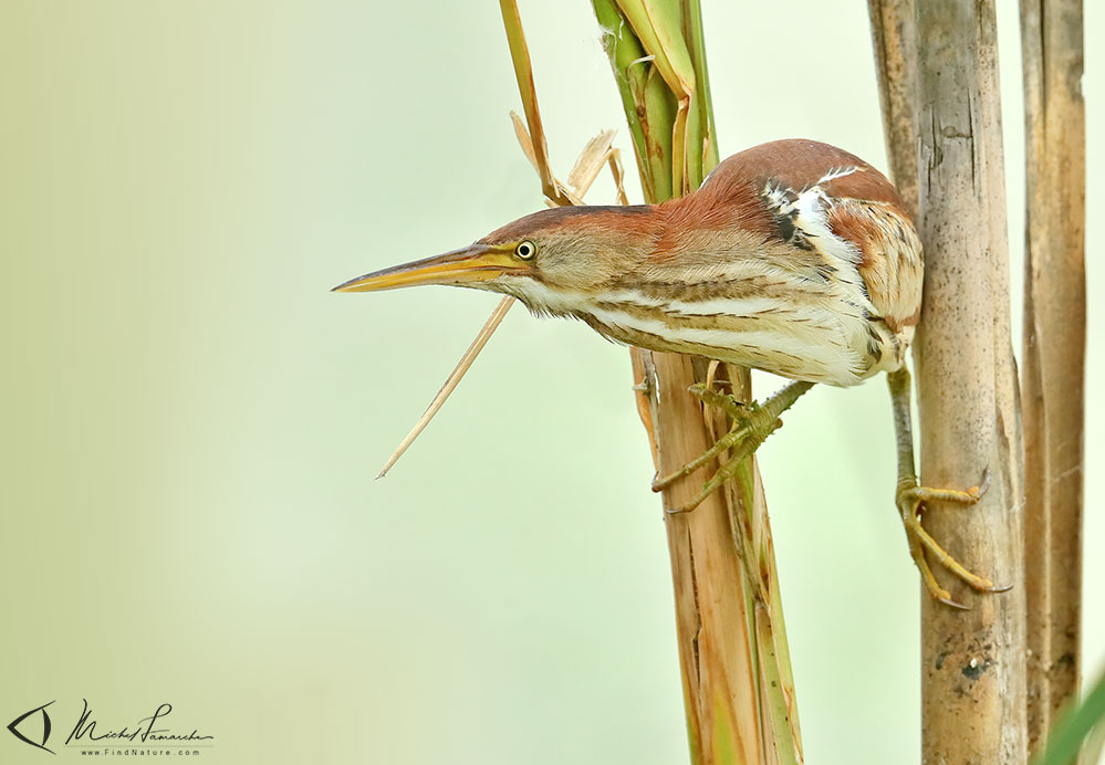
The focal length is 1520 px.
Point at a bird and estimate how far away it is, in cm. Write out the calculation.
Pixel: (738, 294)
Endpoints: (334, 289), (987, 477)
Apparent span = sqrt((987 - 334)^2 + (477 - 289)^2) = 680 px
Real span ≈ 19.0 cm
Distance = focal length * real span / apparent span = 1520 * 19.0 / 680 = 42.5 cm
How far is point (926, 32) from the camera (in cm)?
43.3
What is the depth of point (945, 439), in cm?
44.5
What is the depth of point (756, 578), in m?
0.43
